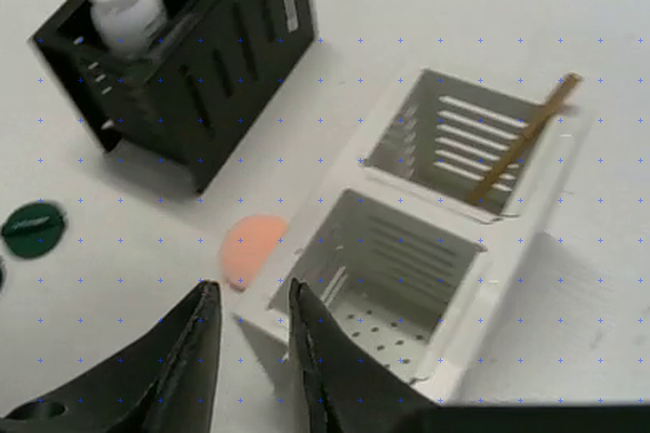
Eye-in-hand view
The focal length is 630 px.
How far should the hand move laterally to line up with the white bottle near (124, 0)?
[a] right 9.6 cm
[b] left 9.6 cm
[b] left 9.6 cm
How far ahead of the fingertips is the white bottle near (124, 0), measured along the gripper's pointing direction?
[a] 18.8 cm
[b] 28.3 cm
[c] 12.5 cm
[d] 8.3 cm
[b] 28.3 cm
